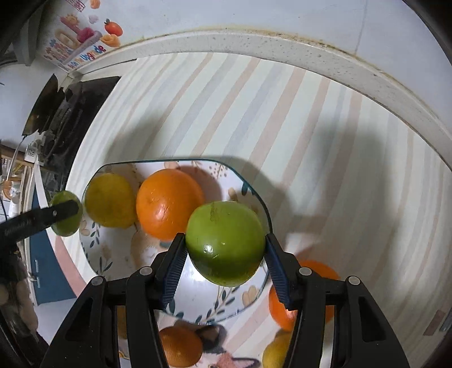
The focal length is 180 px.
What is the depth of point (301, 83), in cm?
16.9
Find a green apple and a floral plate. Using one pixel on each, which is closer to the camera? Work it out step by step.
Green apple: at (226, 240), depth ≈ 9.0 cm
Floral plate: at (254, 195), depth ≈ 13.6 cm
Depths: 9.0 < 13.6
Closer to the camera: green apple
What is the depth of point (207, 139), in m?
0.191
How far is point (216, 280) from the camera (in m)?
0.098
